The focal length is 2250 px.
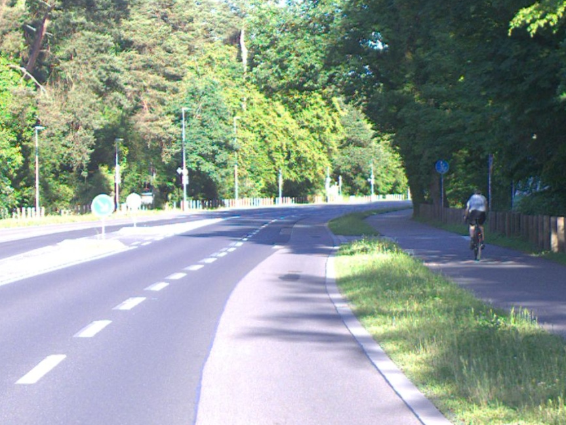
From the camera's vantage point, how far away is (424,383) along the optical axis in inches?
715

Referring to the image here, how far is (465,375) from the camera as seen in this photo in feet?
61.0

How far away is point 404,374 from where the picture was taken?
19047mm

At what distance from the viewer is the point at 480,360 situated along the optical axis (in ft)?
64.2

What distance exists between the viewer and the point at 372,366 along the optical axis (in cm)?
1963

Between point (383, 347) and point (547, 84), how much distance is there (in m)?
33.5

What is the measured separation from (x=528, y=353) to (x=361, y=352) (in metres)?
3.05

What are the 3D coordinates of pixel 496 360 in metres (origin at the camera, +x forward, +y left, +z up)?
(19.58, -1.84, -1.28)

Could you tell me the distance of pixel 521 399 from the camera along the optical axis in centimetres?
1629

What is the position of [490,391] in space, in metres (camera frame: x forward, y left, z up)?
(16.93, -1.55, -1.33)

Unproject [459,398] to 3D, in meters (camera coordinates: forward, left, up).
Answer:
(16.74, -1.31, -1.37)

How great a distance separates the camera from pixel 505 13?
5595 cm

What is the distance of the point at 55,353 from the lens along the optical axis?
20529mm

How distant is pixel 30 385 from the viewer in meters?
17.3
